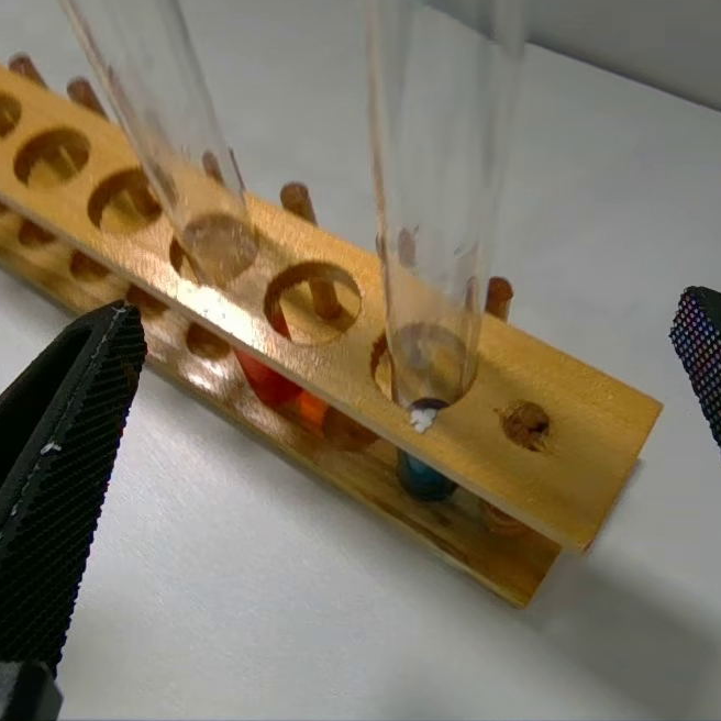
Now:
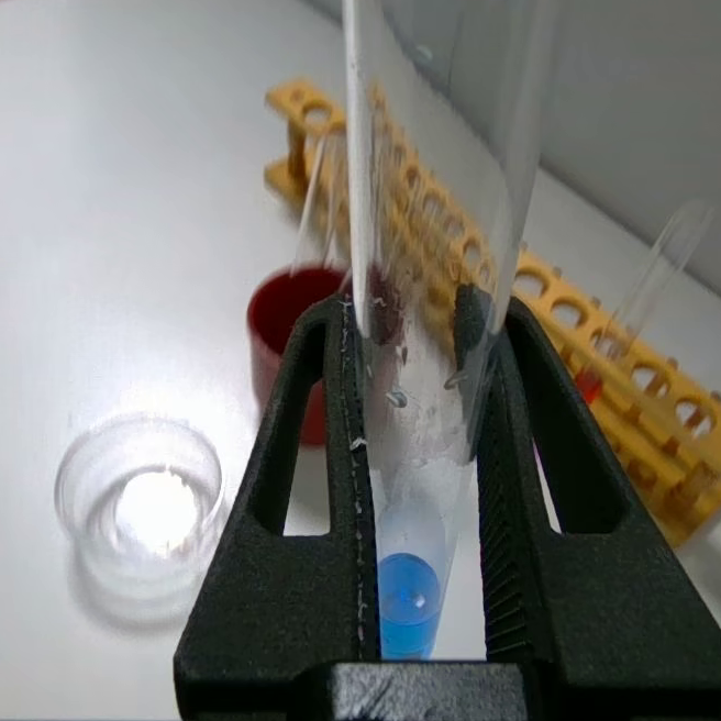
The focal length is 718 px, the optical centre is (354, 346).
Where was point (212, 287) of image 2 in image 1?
out of view
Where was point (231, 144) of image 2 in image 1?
out of view
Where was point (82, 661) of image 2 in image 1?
out of view
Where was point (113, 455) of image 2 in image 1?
out of view
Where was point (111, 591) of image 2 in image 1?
out of view
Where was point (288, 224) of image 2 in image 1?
out of view
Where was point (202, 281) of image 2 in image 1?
out of view
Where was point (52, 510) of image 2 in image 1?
out of view
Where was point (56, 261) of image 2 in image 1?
out of view
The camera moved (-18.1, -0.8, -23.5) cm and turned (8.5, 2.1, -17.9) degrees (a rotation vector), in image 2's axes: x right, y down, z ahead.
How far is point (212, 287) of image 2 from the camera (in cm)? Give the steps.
Same point in image 1: out of view, so can't triangulate
Depth by eye ≈ 52.1 cm
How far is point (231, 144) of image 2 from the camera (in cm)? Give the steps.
Same point in image 1: out of view, so can't triangulate
Depth by eye ≈ 62.5 cm
